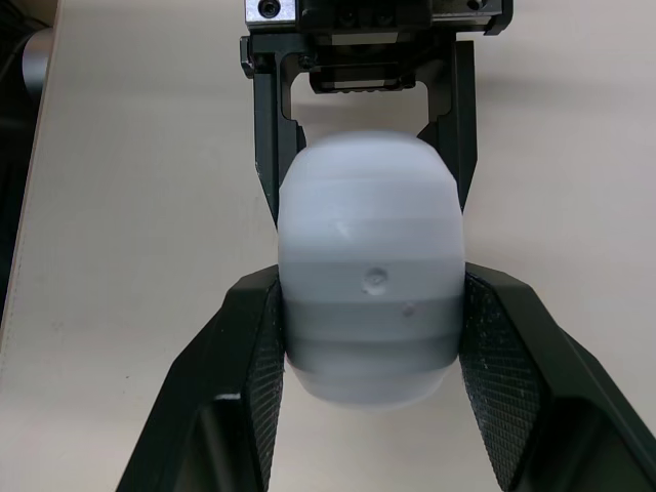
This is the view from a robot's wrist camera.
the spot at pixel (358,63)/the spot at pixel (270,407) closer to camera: The spot at pixel (270,407).
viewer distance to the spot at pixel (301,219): 81 millimeters.
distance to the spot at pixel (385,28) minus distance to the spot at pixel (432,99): -31 millimeters.
